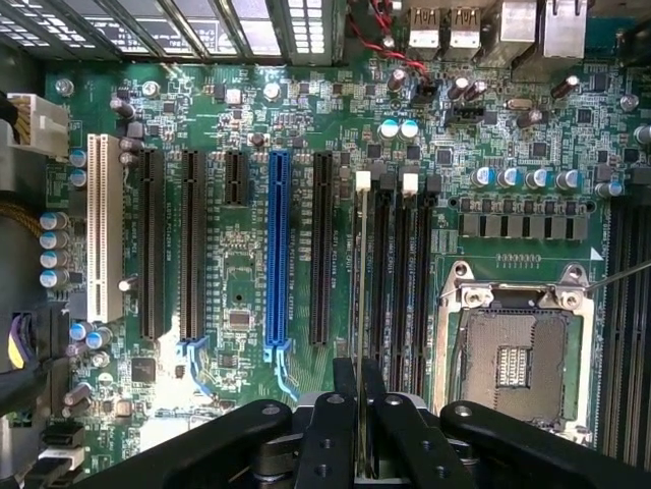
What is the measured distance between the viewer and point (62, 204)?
0.637 ft

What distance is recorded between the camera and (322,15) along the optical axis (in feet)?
0.478

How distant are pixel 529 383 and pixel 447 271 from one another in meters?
0.069

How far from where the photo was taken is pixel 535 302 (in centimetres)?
19.3

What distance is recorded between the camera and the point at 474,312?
193mm

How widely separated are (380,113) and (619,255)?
0.133 metres

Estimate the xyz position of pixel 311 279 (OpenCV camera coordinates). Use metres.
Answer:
(-0.006, 0.014, 0.190)

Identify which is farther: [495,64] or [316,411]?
[495,64]

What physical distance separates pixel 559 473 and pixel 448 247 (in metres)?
0.124

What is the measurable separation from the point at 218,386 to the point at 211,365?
0.037 feet

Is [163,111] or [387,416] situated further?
[163,111]

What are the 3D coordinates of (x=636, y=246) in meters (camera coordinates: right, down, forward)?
(0.149, -0.001, 0.190)

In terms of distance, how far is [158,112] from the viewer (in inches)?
7.57

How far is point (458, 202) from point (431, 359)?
0.077 m

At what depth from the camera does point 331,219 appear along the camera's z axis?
190 mm

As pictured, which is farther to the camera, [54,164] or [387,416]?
[54,164]

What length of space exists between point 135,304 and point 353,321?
4.24 inches

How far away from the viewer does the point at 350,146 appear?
19.2cm

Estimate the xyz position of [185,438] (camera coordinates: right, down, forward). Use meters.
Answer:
(-0.030, 0.041, 0.086)

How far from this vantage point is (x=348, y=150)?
192 millimetres

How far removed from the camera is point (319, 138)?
19.2cm
